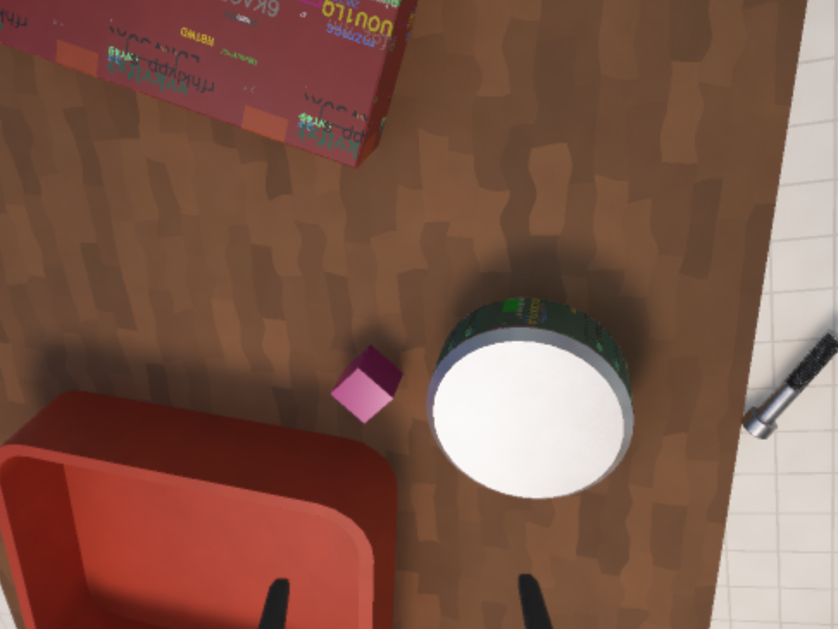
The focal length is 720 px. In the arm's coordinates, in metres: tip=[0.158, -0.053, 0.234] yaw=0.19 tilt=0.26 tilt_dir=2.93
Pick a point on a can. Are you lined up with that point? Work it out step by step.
Can: at (531, 398)
Where the gripper would land: (511, 199)
Gap right in the picture ≈ 0.015 m
Gap up in the picture ≈ -0.072 m
Picture right, in the arm's axes = (cos(yaw), sin(yaw)) = (cos(0.19), sin(0.19)) = (0.982, 0.189)
Picture up, in the arm's axes = (-sin(yaw), cos(yaw)) = (-0.189, 0.982)
Move = gap right · picture right + gap up · picture up = 0.015 · (0.982, 0.189) + (-0.072) · (-0.189, 0.982) = (0.028, -0.068) m
New position = tip + move = (0.158, -0.053) + (0.028, -0.068) = (0.186, -0.121) m
Length of the move = √(0.028² + (-0.068)²) = 0.074 m
Lined up (within 0.02 m)? 0.074 ≥ 0.02, so no
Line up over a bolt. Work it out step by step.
Bolt: at (792, 386)
Where the gripper would land: (511, 199)
Gap right in the picture ≈ 0.117 m
Gap up in the picture ≈ -0.068 m
Picture right, in the arm's axes = (cos(yaw), sin(yaw)) = (cos(0.19), sin(0.19)) = (0.982, 0.189)
Picture up, in the arm's axes = (-sin(yaw), cos(yaw)) = (-0.189, 0.982)
Move = gap right · picture right + gap up · picture up = 0.117 · (0.982, 0.189) + (-0.068) · (-0.189, 0.982) = (0.128, -0.045) m
New position = tip + move = (0.158, -0.053) + (0.128, -0.045) = (0.286, -0.098) m
Length of the move = √(0.128² + (-0.045)²) = 0.136 m
Lined up before moving (within 0.02 m)? 0.136 ≥ 0.02, so no
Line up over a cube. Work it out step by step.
Cube: at (368, 383)
Where the gripper would land: (511, 199)
Gap right in the picture ≈ -0.058 m
Gap up in the picture ≈ -0.084 m
Picture right, in the arm's axes = (cos(yaw), sin(yaw)) = (cos(0.19), sin(0.19)) = (0.982, 0.189)
Picture up, in the arm's axes = (-sin(yaw), cos(yaw)) = (-0.189, 0.982)
Move = gap right · picture right + gap up · picture up = -0.058 · (0.982, 0.189) + (-0.084) · (-0.189, 0.982) = (-0.041, -0.093) m
New position = tip + move = (0.158, -0.053) + (-0.041, -0.093) = (0.117, -0.146) m
Length of the move = √((-0.041)² + (-0.093)²) = 0.102 m
Lined up before moving (within 0.02 m)? 0.102 ≥ 0.02, so no
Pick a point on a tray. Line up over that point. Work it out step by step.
Tray: at (188, 548)
Where the gripper would land: (511, 199)
Gap right in the picture ≈ -0.176 m
Gap up in the picture ≈ -0.227 m
Picture right, in the arm's axes = (cos(yaw), sin(yaw)) = (cos(0.19), sin(0.19)) = (0.982, 0.189)
Picture up, in the arm's axes = (-sin(yaw), cos(yaw)) = (-0.189, 0.982)
Move = gap right · picture right + gap up · picture up = -0.176 · (0.982, 0.189) + (-0.227) · (-0.189, 0.982) = (-0.130, -0.256) m
New position = tip + move = (0.158, -0.053) + (-0.130, -0.256) = (0.028, -0.309) m
Length of the move = √((-0.130)² + (-0.256)²) = 0.287 m
Lined up before moving (within 0.02 m)? 0.287 ≥ 0.02, so no
